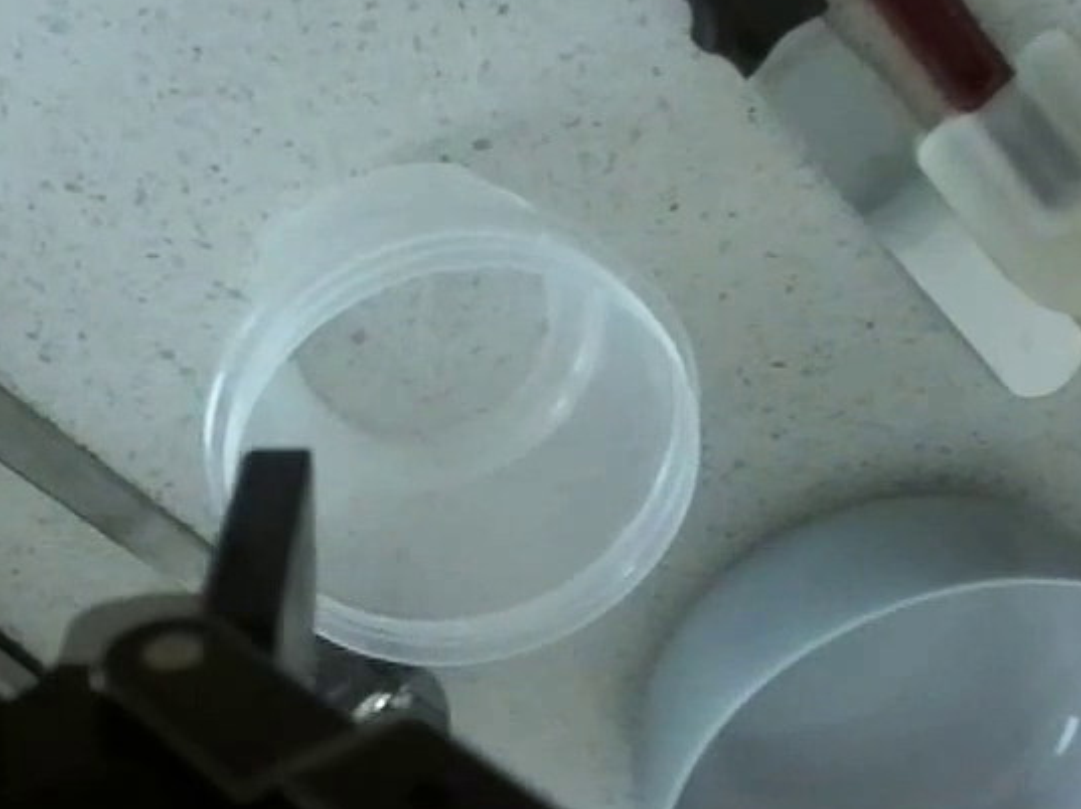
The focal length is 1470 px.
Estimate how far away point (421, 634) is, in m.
0.373
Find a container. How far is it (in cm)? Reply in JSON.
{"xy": [453, 355], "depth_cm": 40.5}
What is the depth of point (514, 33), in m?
0.365
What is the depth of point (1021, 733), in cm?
47.5
